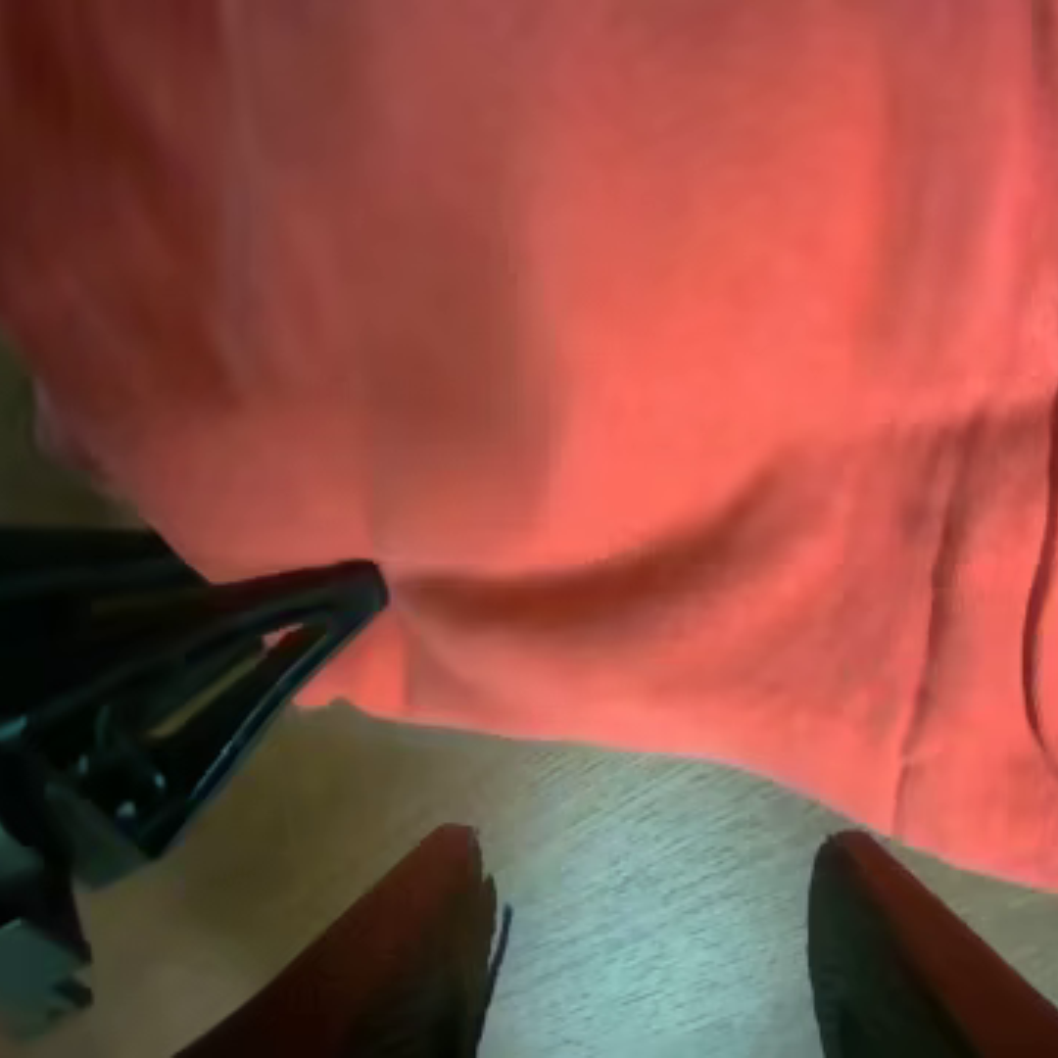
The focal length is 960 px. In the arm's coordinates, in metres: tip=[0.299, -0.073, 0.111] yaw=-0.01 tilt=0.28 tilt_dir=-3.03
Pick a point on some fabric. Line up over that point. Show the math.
Fabric: at (762, 327)
Where the gripper would land: (806, 449)
Error right in the picture ≈ -0.010 m
Error up in the picture ≈ 0.025 m
Picture right, in the arm's axes = (cos(yaw), sin(yaw)) = (cos(-0.01), sin(-0.01)) = (1.000, -0.010)
Picture up, in the arm's axes = (-sin(yaw), cos(yaw)) = (0.010, 1.000)
Move = error right × picture right + error up × picture up = -0.010 × (1.000, -0.010) + 0.025 × (0.010, 1.000) = (-0.010, 0.025) m
New position = tip + move = (0.299, -0.073) + (-0.010, 0.025) = (0.289, -0.048) m
Length of the move = √((-0.010)² + 0.025²) = 0.027 m
Lined up already (within 0.02 m)? 0.027 ≥ 0.02, so no
